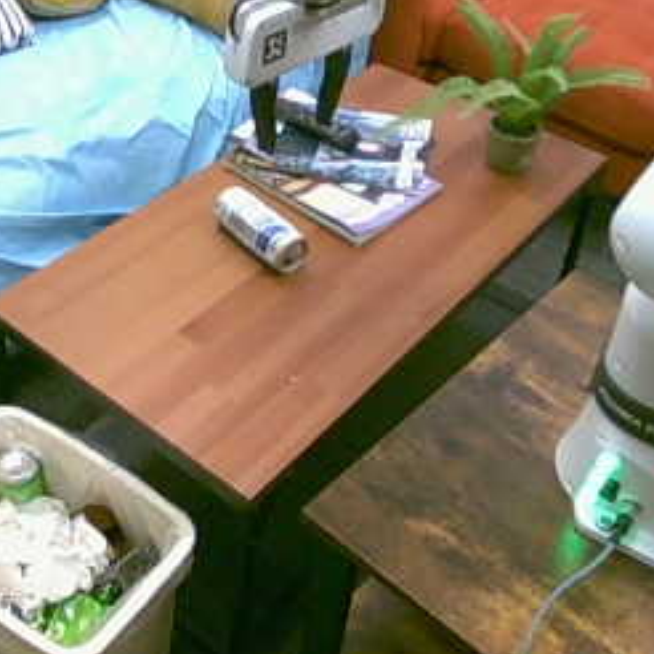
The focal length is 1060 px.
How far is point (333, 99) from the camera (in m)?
1.119
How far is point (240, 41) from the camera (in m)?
0.983
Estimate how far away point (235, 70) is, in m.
0.999
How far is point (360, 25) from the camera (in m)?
1.079
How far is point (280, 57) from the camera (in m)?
1.014
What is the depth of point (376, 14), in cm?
108.8
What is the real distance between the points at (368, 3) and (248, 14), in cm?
16.1
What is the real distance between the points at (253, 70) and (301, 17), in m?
0.071
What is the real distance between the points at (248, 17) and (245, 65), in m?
0.045
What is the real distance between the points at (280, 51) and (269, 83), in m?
0.037
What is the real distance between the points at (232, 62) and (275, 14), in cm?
6.0
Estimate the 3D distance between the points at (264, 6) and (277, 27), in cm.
2.5
